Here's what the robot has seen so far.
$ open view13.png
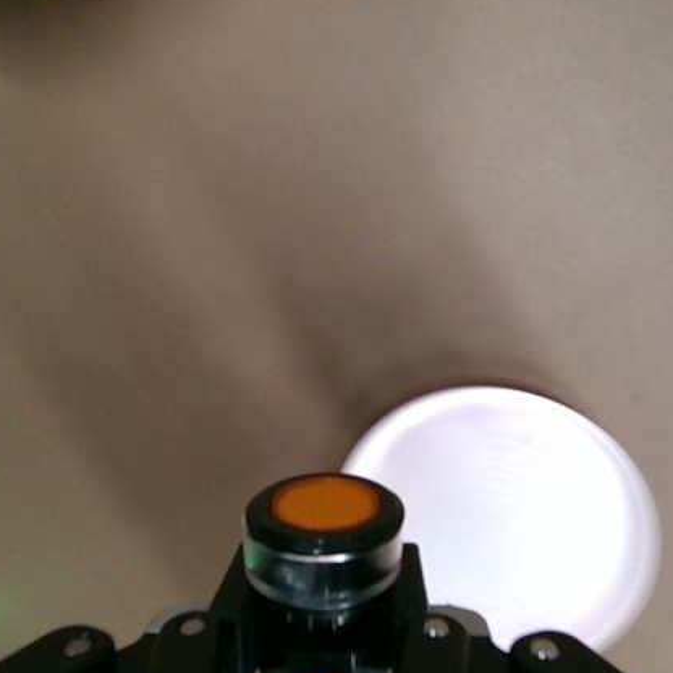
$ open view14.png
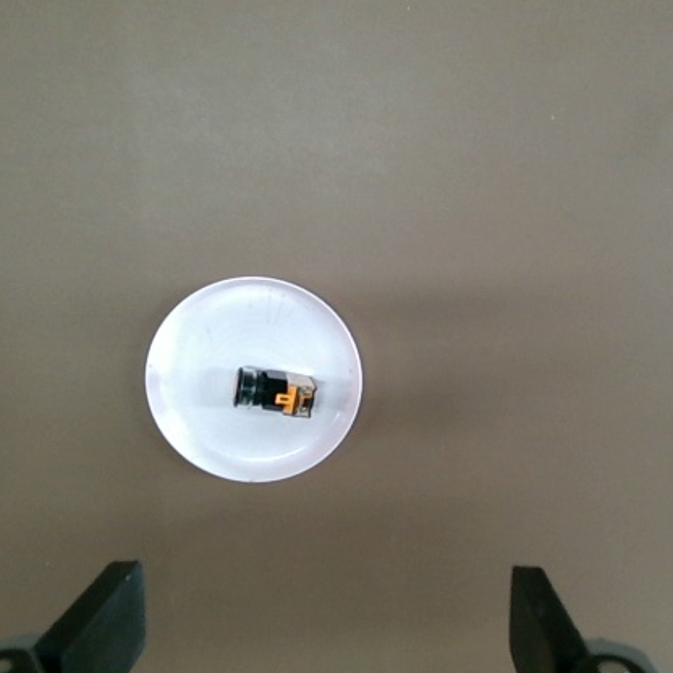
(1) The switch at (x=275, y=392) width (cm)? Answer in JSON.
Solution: {"result_cm": 3}
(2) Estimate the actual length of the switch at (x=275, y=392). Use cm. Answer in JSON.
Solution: {"result_cm": 6}
